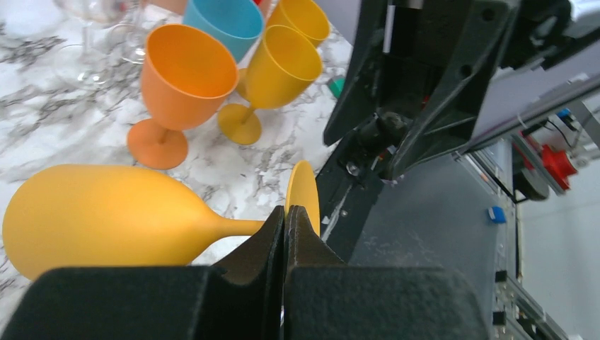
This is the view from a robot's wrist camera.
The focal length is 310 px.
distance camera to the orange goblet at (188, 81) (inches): 13.4
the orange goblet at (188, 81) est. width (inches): 2.8
